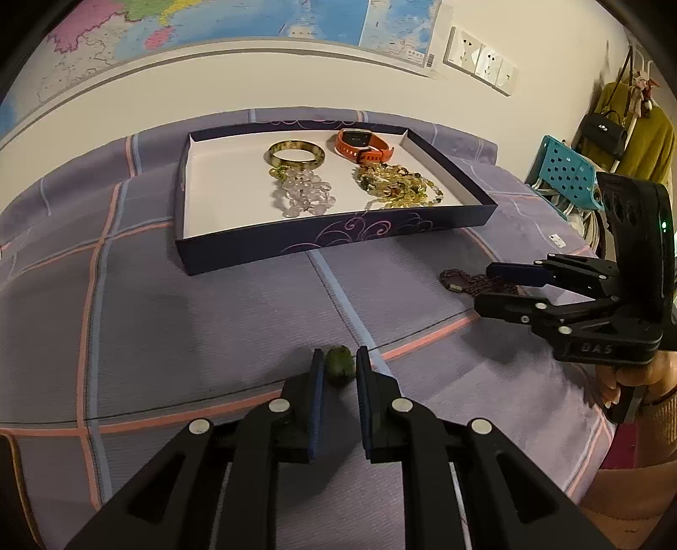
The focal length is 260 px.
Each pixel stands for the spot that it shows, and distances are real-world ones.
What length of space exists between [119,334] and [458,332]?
0.214 m

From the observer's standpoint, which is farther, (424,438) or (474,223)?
(474,223)

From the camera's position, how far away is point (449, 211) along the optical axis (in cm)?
20.7

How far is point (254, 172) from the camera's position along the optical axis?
225 mm

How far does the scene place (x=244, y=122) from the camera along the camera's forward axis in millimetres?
273

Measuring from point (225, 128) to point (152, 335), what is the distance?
237 mm

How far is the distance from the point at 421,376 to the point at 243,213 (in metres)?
0.173

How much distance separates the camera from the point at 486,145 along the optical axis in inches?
18.92

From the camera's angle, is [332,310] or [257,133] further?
[257,133]

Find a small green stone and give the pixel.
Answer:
(339, 364)

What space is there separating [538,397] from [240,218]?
0.259 m

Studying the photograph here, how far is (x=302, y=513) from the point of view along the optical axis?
0.265 feet

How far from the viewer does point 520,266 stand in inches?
6.90

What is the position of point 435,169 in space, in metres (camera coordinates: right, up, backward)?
(0.127, 0.162, -0.299)

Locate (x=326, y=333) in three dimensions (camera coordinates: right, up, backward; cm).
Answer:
(-0.7, -2.3, -14.2)

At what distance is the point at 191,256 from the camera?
13.6cm

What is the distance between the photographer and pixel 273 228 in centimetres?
15.0

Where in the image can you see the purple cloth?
(212,322)
